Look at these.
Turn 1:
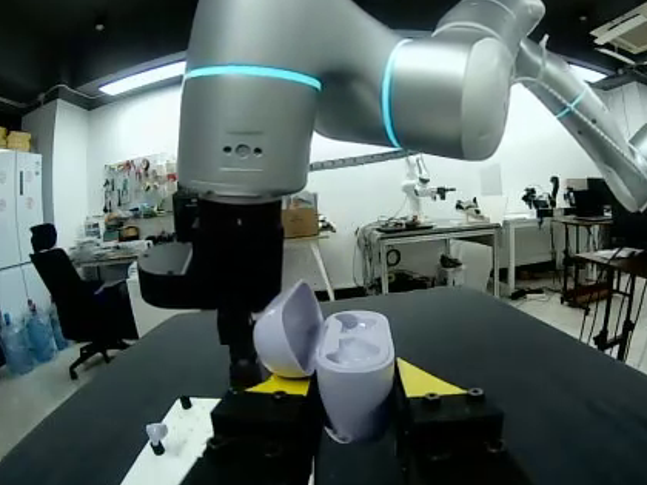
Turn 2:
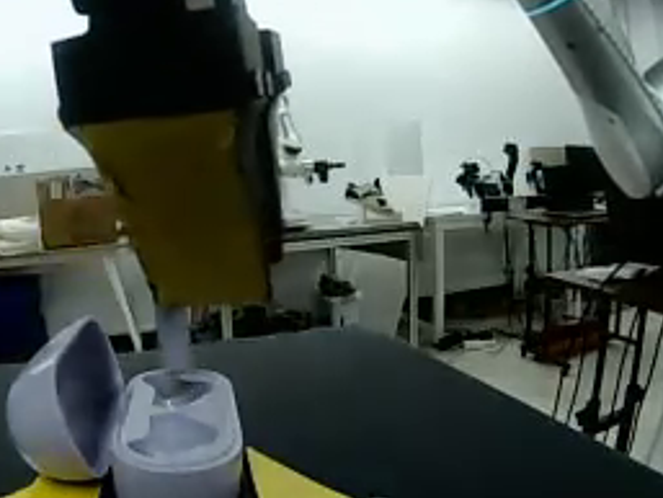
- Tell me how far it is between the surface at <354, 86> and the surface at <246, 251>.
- ~3.4 metres
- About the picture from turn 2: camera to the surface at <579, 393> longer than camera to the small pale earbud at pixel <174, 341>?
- yep
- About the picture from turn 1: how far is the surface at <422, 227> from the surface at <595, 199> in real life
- Somewhere around 1.8 metres.
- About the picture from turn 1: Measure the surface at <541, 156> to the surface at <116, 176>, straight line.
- They're about 4.8 metres apart.
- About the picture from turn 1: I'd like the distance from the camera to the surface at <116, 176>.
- Approximately 3.1 metres.
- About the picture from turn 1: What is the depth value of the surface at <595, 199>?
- The depth is 2.2 metres.
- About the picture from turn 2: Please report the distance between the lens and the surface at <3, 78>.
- The camera is 2.6 metres from the surface at <3, 78>.
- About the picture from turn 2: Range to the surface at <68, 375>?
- It's roughly 0.1 metres from the lens.
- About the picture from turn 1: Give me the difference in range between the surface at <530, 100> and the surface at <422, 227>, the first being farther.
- Roughly 0.6 metres farther from the camera.
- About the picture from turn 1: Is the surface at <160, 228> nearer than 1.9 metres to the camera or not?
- nope
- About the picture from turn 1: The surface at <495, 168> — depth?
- I'd estimate 2.6 metres.
